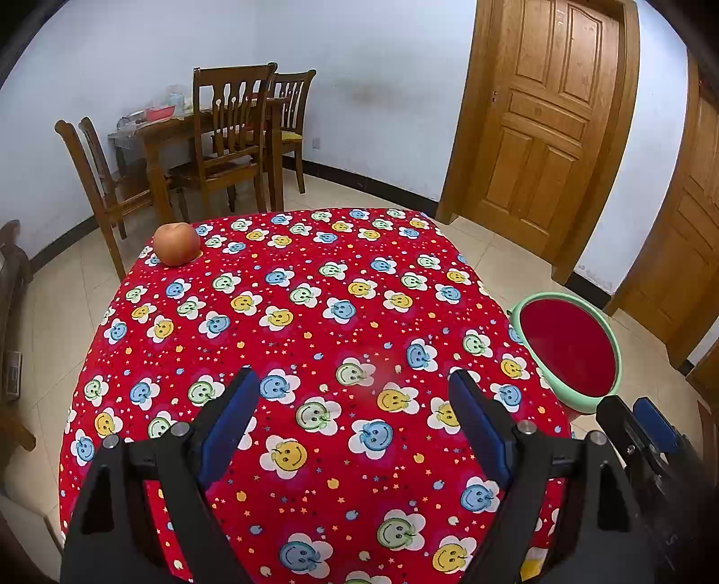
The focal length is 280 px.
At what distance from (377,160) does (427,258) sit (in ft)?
5.421

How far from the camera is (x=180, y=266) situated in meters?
0.355

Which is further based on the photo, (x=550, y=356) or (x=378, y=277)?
(x=550, y=356)

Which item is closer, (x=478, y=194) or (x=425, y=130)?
(x=425, y=130)

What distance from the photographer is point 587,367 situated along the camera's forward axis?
393 mm

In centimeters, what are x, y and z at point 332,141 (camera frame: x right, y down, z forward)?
(-18.7, -121.2, 191.1)

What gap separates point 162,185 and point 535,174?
204.2cm

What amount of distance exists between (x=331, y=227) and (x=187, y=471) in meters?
0.440

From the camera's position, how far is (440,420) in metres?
0.223

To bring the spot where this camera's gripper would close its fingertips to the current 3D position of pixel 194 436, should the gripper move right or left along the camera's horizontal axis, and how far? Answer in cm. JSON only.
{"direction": "left", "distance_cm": 4.7}

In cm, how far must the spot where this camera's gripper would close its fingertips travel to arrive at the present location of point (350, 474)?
11.6

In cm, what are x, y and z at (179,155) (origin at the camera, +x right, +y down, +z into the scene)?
(-142.8, -113.8, 167.7)

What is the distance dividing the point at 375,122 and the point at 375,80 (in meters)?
0.319

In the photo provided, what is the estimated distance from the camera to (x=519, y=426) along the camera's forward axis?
68 mm

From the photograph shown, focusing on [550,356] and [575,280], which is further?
[575,280]

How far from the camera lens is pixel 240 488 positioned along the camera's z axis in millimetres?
162

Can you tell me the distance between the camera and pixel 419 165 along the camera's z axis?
5.385 ft

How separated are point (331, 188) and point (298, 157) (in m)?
0.382

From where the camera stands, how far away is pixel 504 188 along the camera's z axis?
1546mm

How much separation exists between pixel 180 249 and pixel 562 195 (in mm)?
1912

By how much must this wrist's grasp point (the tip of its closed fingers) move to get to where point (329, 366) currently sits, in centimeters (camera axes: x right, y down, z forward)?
(-2.6, 3.2, 12.8)

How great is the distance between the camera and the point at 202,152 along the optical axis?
0.994 metres

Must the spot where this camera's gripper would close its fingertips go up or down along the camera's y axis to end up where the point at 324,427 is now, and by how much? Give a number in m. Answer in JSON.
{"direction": "down", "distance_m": 0.074}

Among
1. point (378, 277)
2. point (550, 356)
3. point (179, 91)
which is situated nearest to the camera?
point (378, 277)

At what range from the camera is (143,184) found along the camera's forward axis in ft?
3.914

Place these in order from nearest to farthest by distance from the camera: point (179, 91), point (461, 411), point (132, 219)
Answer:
point (461, 411), point (179, 91), point (132, 219)

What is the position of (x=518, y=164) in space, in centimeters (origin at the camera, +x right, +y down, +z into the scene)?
(103.6, -84.4, 139.7)
